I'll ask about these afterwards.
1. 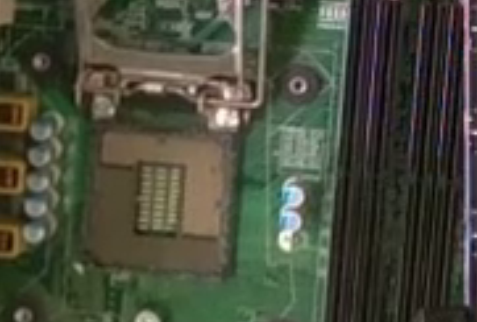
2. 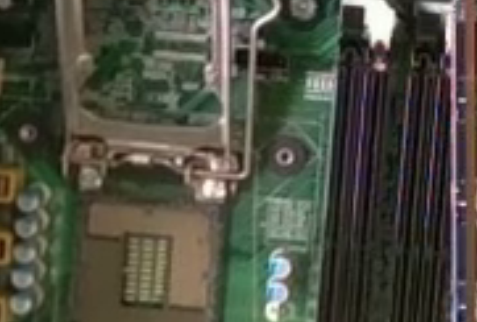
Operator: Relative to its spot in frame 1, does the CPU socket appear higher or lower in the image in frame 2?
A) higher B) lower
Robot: B)
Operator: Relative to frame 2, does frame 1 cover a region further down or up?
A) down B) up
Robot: A)
